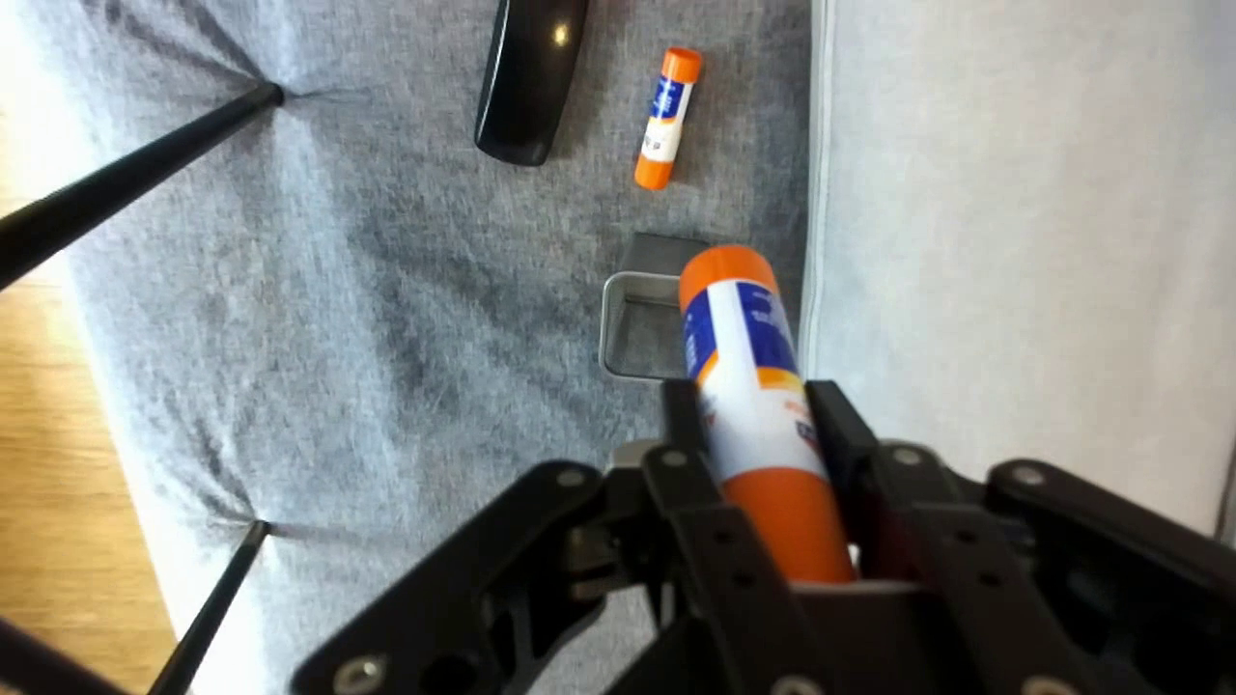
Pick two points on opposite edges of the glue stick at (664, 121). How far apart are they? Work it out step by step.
True size ≈ 10.8 cm
Edge pixels: (646, 187), (686, 48)
Size in pixels = √((686 − 646)² + (187 − 48)²) = 145 px
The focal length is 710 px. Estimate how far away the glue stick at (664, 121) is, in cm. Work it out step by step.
Depth = focal length × true size ÷ size in pixels = 710 × 10.8 ÷ 145 = 52.9 cm
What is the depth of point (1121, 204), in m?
0.392
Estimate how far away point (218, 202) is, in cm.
62.5
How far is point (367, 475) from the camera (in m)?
0.713
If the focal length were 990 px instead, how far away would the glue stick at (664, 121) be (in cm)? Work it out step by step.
Depth = focal length × true size ÷ size in pixels = 990 × 10.8 ÷ 145 = 73.7 cm
